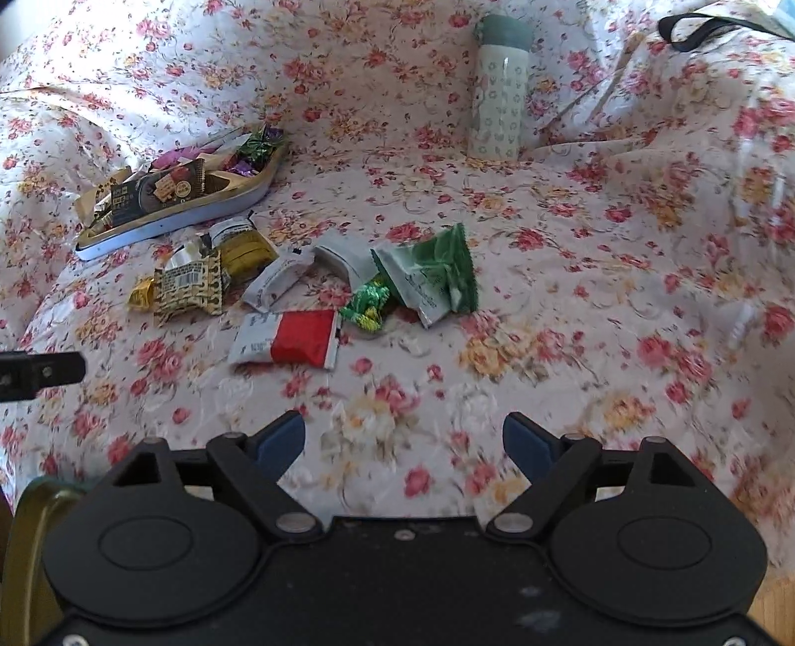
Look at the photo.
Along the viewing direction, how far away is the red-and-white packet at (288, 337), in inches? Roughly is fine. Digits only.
9
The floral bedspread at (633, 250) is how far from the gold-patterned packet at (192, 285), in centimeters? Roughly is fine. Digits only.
37
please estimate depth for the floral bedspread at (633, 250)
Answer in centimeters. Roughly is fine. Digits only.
27
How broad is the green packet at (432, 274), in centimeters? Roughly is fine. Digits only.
6
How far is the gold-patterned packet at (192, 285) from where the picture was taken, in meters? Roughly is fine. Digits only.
0.26
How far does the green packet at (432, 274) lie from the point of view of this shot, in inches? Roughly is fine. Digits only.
9
